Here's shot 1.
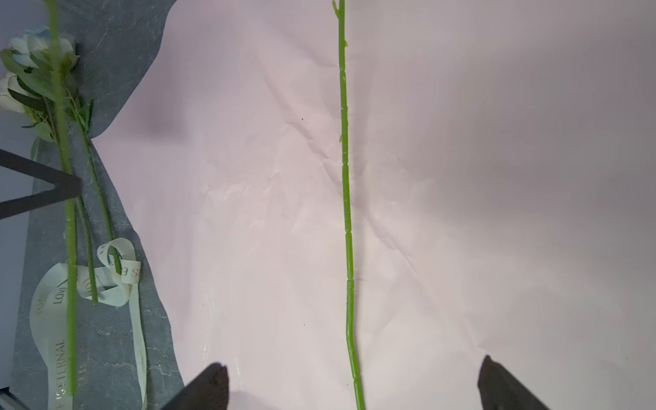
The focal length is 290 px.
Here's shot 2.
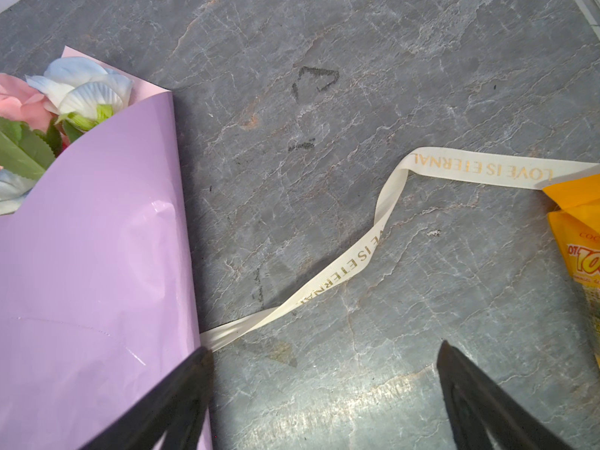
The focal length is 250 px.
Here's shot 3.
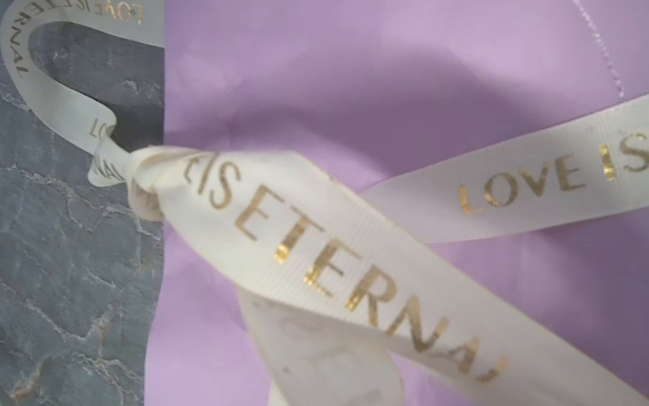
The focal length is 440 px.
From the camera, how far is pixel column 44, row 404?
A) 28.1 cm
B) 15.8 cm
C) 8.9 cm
A)

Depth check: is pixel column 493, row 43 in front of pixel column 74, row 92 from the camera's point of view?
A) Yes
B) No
A)

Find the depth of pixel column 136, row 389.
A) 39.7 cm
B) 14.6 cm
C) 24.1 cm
C)

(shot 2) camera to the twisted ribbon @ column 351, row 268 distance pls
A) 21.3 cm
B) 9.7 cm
A)

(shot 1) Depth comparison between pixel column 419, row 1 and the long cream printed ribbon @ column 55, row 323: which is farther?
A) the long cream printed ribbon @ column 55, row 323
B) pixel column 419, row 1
A)

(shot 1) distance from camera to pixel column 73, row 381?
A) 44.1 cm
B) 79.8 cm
A)

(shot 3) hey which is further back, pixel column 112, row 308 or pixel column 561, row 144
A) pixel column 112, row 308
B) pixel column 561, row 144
A)

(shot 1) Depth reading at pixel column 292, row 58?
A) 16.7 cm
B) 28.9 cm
B)

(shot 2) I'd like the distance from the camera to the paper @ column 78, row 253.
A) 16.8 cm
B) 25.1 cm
B)

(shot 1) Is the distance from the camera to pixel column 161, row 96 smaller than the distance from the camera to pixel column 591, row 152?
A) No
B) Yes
A)

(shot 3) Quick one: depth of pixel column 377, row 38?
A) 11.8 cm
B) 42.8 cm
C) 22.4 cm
A)

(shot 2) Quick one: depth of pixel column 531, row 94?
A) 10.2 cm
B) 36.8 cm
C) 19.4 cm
C)

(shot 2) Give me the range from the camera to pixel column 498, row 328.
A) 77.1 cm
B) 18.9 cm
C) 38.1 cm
B)

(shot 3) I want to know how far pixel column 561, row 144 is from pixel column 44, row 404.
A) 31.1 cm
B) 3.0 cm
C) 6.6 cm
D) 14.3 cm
A)

